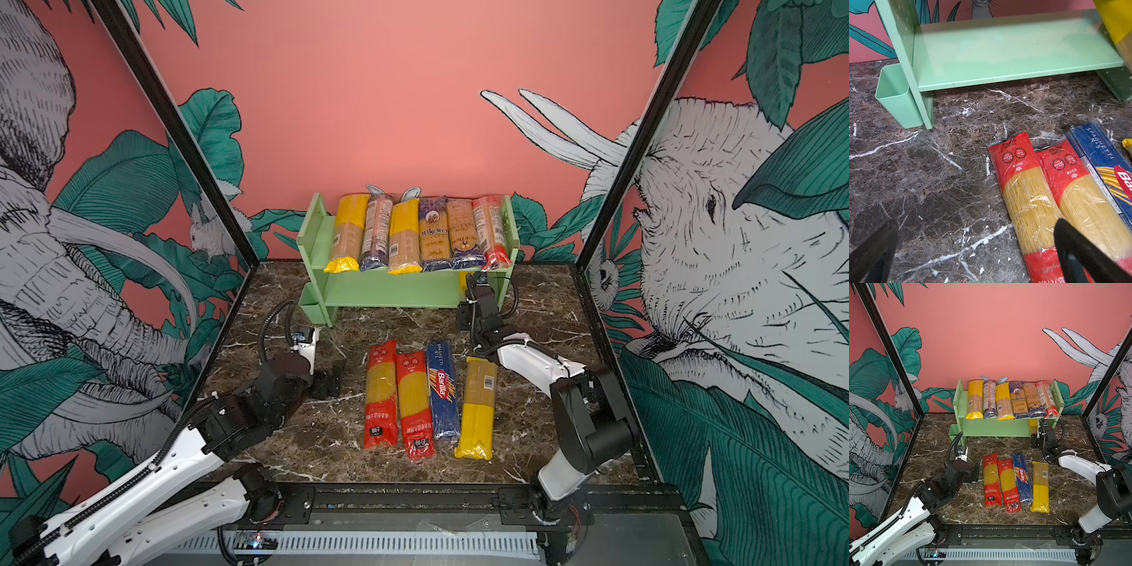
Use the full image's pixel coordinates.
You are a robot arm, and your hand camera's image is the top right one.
1. Check: the little green cup at (897, 98) nearer than 40 centimeters to camera? Answer yes or no.
yes
2. Am I right that pixel (864, 70) is closer to the camera than pixel (932, 36), or not? Answer yes or no.
no
3. How far into the scene is pixel (1011, 184), counting from the camera, in cm?
approximately 29.1 centimeters
4. ok so pixel (1025, 211) and pixel (1019, 36), which one is further away from the camera in this shot
pixel (1019, 36)
5. how far is the little green cup at (897, 98) from pixel (864, 70) in real life
Measure in cm.
approximately 30.5 centimeters
6. How far is pixel (1019, 36) located from pixel (1025, 211), in cm?
approximately 32.0 centimeters
7. Find which of pixel (1068, 123) and pixel (1067, 62) lies farther from the camera.
pixel (1068, 123)
